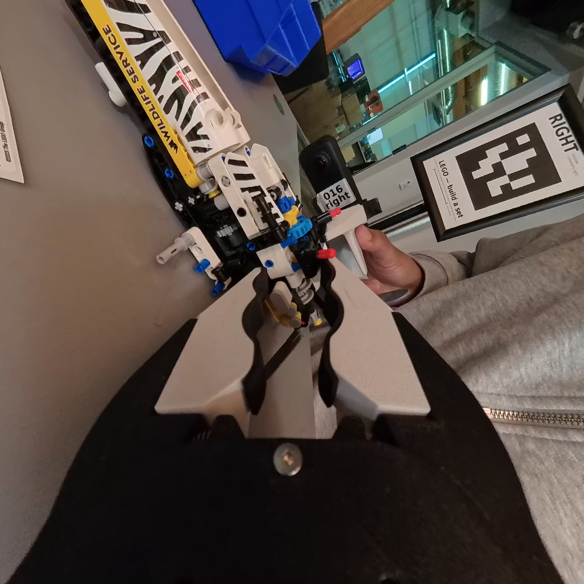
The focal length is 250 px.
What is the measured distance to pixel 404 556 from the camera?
3.9 cm

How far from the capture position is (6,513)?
63mm

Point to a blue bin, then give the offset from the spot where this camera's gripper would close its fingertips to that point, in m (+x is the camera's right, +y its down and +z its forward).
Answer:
(262,31), offset (-0.031, -0.258, 0.104)

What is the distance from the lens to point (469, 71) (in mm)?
2909

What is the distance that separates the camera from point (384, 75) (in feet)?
16.14

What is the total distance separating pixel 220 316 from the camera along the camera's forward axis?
9.4cm

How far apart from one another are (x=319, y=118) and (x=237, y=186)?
15.280ft

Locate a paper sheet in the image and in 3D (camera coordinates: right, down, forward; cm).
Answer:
(8, 142), at (-10.0, -5.2, 8.6)

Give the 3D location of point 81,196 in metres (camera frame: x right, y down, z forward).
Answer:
(-0.088, -0.040, 0.103)

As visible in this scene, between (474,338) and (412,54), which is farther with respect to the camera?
(412,54)

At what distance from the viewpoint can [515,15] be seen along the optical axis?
279.3cm

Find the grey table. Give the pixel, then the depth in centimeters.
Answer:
(63, 284), 8.8 centimeters

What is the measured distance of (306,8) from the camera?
37.6 cm

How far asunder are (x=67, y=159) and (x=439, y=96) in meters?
5.58

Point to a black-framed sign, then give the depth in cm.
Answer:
[505,167], 55.5 cm

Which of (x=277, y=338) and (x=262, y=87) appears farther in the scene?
(x=262, y=87)

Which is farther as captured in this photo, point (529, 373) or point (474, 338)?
point (474, 338)

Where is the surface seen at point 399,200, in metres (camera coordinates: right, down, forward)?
(1.324, -1.122, 3.008)

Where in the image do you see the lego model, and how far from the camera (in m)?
(177, 104), 0.119 m

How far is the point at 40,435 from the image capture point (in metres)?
0.07

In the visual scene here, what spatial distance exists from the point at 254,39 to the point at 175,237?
0.884ft

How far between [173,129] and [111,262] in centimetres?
7.2
